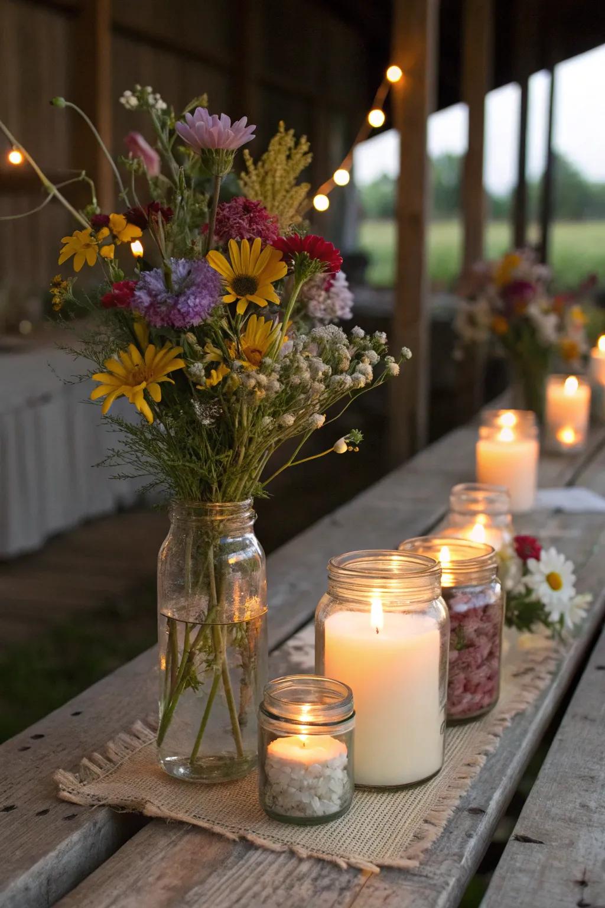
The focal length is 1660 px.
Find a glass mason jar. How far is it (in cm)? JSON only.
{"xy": [210, 642], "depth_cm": 101.4}
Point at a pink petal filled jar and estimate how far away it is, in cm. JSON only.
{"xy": [468, 621], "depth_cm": 112.2}
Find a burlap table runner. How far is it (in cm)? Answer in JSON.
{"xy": [345, 836], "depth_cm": 96.9}
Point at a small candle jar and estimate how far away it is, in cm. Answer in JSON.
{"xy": [387, 661], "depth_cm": 101.9}
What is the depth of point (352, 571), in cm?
102.7
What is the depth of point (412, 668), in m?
1.022
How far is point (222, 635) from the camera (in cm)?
101.5
